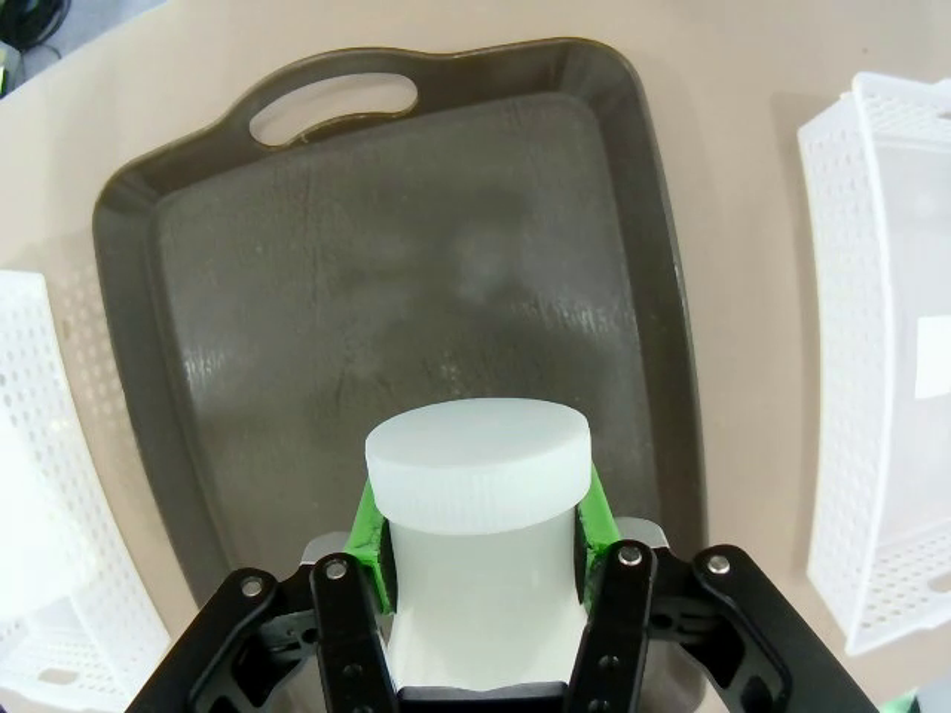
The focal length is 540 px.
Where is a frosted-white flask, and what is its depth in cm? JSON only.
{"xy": [477, 453], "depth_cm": 11.8}
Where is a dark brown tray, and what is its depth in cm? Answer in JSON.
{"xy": [445, 281], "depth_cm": 24.9}
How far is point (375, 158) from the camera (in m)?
0.239
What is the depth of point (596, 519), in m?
0.119
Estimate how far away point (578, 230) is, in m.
0.243
